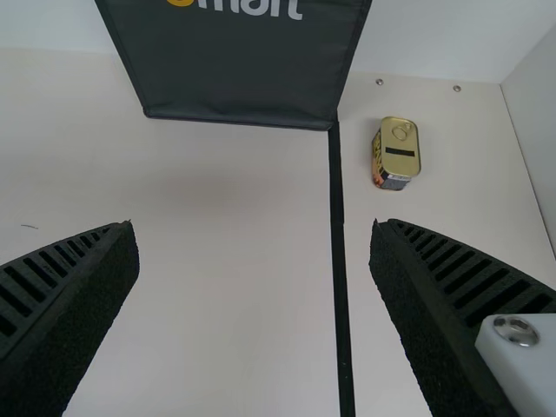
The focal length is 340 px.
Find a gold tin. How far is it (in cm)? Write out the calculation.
Position in the image: (396, 156)
Opposite edges: (396, 117), (396, 189)
Span in the image = 189 − 117 = 72 px
Real span ≈ 10.7 cm
Depth = focal length × real span / span in the image = 340 × 10.7 / 72 = 50.5 cm
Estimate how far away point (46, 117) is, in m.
0.52
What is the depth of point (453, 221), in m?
0.49
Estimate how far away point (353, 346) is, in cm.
41.0
